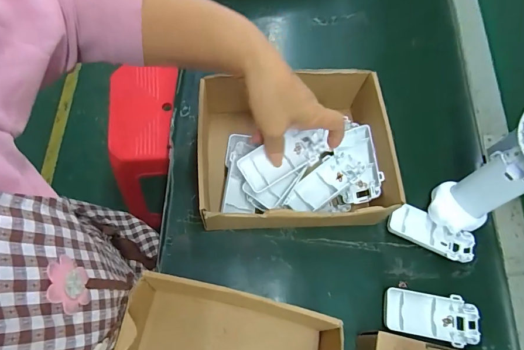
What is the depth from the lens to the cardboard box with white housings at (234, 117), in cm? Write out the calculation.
Opposite edges: (196, 151), (396, 153)
True size across the view ≈ 24.0 cm
Apparent size = √((396 - 196)² + (153 - 151)²) = 200 px
Focal length ≈ 340 px
Distance from the camera = focal length × true size / apparent size = 340 × 24.0 / 200 = 40.8 cm
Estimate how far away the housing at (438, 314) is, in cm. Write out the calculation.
Opposite edges: (383, 312), (479, 323)
True size across the view ≈ 10.6 cm
Apparent size = √((479 - 383)² + (323 - 312)²) = 97 px
Distance from the camera = focal length × true size / apparent size = 340 × 10.6 / 97 = 37.2 cm
